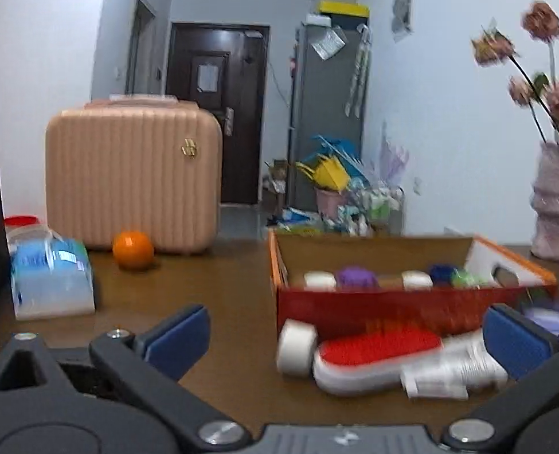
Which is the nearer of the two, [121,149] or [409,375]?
[409,375]

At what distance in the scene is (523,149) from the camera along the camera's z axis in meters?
1.178

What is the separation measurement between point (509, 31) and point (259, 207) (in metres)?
3.980

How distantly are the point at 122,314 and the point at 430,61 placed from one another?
1.950 meters

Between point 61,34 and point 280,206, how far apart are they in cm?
240.9

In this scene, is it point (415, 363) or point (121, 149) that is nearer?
point (415, 363)

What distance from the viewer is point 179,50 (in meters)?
4.637

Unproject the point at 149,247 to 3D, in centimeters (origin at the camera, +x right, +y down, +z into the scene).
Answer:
(-19.6, 3.3, 62.6)

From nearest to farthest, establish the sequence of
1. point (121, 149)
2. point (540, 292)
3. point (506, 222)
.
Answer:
point (540, 292) < point (121, 149) < point (506, 222)

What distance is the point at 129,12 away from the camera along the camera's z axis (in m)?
3.125

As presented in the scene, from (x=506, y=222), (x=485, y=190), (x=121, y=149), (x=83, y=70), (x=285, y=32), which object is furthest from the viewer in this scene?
(x=285, y=32)

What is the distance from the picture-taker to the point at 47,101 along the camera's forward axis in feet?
8.401

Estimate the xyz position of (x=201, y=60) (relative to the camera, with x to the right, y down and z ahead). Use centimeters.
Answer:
(-95.8, -191.0, 468.4)

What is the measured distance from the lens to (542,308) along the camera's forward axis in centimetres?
38.4

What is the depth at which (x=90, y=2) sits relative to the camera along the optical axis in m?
2.441

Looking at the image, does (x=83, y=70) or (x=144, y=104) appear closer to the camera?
(x=144, y=104)

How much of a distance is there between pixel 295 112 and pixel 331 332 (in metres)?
2.937

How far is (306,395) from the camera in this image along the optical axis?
34.7 centimetres

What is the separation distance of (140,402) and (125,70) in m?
3.752

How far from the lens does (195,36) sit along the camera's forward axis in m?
4.609

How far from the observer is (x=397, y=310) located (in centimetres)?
41.0

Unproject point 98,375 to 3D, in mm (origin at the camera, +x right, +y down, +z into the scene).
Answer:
(-43, 34, 89)

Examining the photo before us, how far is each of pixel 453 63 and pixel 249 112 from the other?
3435 mm
